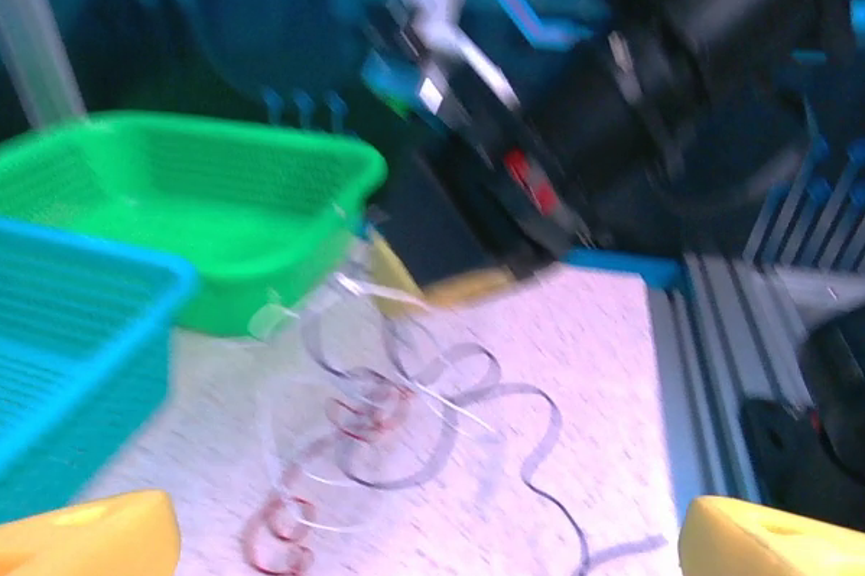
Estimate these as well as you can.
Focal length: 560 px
Give me the side offset to the teal basket near (65, 312), measured from the fingertips. In mm, please.
280 mm left
What's the along-axis gap between the gripper tips and the teal basket near (65, 312) (mm)?
312 mm
